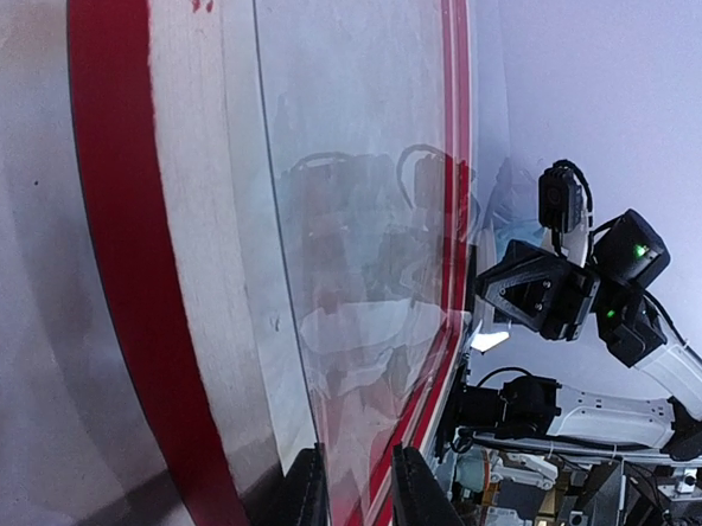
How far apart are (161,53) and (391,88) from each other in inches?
6.37

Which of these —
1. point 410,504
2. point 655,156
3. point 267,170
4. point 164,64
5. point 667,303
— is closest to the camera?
point 164,64

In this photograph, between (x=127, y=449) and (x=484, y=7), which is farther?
(x=484, y=7)

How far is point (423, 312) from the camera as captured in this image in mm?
316

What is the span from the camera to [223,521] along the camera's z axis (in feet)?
0.26

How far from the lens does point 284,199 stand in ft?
0.38

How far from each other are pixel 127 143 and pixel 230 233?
0.02m

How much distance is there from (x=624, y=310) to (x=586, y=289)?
71mm

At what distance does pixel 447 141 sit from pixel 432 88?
0.214 feet

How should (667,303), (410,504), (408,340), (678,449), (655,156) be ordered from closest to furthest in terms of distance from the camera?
1. (410,504)
2. (408,340)
3. (678,449)
4. (655,156)
5. (667,303)

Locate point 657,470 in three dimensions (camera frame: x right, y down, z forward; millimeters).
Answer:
(690, 473, 686)

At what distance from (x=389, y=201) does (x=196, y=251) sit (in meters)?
0.15

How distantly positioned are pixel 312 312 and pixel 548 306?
0.902 ft

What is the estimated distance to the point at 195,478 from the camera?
0.07 meters

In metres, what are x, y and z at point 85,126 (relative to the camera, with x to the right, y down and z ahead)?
(-0.040, -0.021, 0.052)

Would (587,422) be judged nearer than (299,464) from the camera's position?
No

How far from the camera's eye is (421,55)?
0.24 metres

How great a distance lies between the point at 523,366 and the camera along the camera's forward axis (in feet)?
2.50

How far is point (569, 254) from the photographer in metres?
0.34

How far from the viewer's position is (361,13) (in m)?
0.15

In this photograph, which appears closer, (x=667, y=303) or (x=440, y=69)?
(x=440, y=69)

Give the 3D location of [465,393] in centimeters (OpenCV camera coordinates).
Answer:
(16.7, 19.2, 57.8)

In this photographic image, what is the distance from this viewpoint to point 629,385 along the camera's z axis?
2.258 ft
